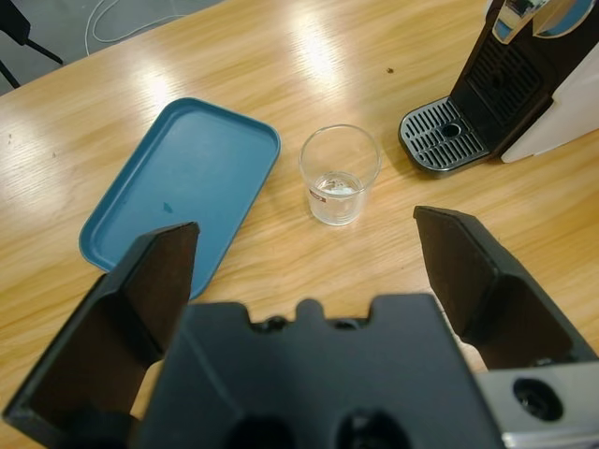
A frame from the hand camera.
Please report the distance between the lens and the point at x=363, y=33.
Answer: Maybe 38.7 cm.
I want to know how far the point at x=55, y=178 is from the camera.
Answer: Around 36.0 cm.
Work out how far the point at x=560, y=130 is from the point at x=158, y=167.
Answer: It comes to 44.8 cm.
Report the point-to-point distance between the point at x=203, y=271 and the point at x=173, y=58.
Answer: Around 32.4 cm.
